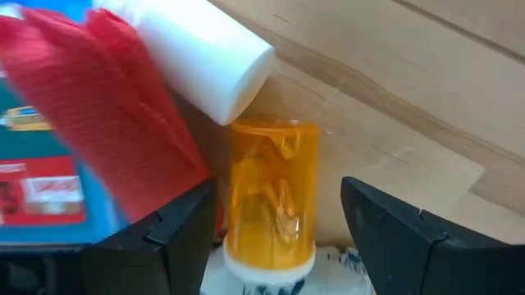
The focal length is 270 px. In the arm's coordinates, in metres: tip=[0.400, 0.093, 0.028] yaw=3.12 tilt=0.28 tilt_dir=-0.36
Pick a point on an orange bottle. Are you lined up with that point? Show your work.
Orange bottle: pixel (272, 197)
Going straight down, the gripper lands at: (290, 189)
Offset right in the picture ~ -0.007 m
Offset up in the picture ~ -0.003 m
Picture right, in the arm's axes = (cos(yaw), sin(yaw)) = (cos(3.12), sin(3.12)) = (-1.000, 0.022)
Picture up, in the arm's axes = (-sin(yaw), cos(yaw)) = (-0.022, -1.000)
Move = offset right * picture right + offset up * picture up = -0.007 * (-1.000, 0.022) + (-0.003) * (-0.022, -1.000) = (0.007, 0.003) m
Goal = tip + move = (0.400, 0.093) + (0.007, 0.003) = (0.407, 0.096) m
Length of the move = sqrt(0.007**2 + 0.003**2) = 0.008 m
Lined up (within 0.02 m)? 0.008 < 0.02, so yes
